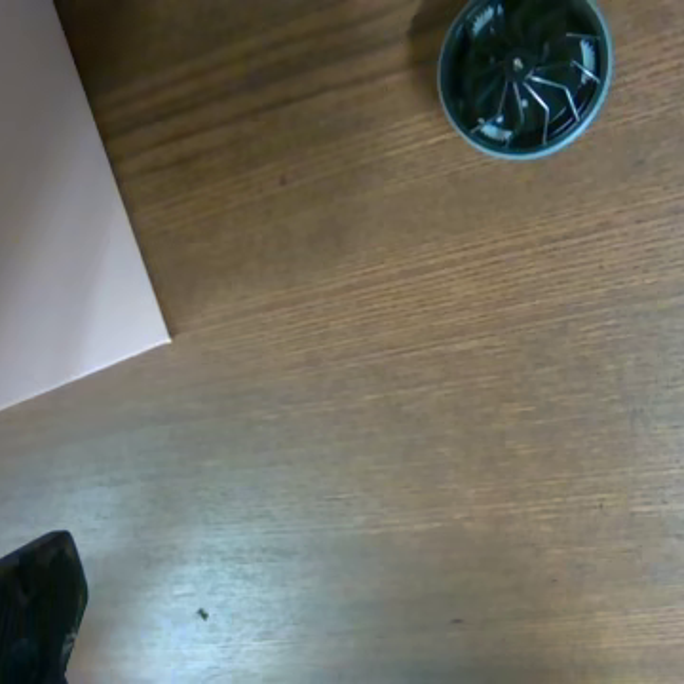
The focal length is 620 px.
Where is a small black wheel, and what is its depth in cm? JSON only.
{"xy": [525, 57], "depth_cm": 18.3}
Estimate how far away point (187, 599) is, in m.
0.318
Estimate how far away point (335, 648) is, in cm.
29.7
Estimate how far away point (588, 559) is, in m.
0.247
